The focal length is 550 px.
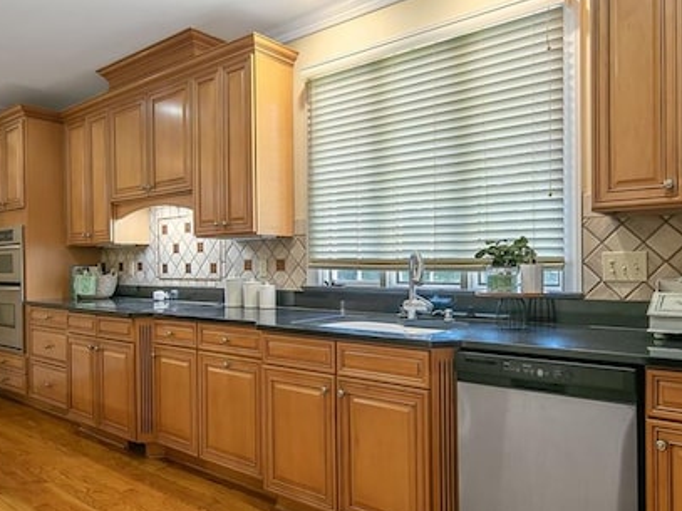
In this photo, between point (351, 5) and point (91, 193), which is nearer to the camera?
point (351, 5)

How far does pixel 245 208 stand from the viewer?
3.31 meters

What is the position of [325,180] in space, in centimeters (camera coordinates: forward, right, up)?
(332, -8, 45)

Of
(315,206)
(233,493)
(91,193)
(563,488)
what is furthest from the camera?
(91,193)

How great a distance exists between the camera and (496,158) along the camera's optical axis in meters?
2.58

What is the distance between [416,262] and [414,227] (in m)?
0.30

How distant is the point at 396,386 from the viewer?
2105 mm

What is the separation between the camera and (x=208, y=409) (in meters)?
2.96

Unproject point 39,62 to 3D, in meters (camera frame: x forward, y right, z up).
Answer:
(4.24, -2.22, 1.42)

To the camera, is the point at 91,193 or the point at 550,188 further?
the point at 91,193

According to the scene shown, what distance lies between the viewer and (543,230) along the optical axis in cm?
242

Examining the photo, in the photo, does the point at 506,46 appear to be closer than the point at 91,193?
Yes

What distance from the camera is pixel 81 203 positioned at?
4.70m

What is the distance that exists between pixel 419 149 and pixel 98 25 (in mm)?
2219

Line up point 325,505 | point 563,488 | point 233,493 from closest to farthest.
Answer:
point 563,488
point 325,505
point 233,493

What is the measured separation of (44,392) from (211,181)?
226 cm

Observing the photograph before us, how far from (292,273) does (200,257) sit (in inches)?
40.4

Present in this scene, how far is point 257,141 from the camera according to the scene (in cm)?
328

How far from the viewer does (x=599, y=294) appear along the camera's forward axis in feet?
7.31

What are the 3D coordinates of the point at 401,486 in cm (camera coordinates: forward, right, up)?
(208, 24, -90)

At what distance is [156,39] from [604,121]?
2979 millimetres

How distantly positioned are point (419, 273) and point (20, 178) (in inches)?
151

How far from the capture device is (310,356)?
7.90 ft
